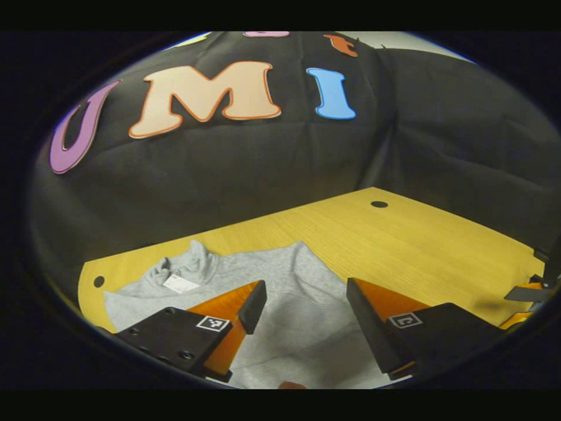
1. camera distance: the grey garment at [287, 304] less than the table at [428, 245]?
yep
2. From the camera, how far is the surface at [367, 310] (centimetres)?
Maybe 8.4 cm.
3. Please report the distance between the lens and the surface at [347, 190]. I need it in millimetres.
Estimated at 589 mm.
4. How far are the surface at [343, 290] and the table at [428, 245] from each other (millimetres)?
Just about 204 mm.
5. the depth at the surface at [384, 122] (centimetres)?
56.6 cm from the camera.
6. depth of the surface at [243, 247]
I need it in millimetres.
The surface at [243, 247] sits about 365 mm away.
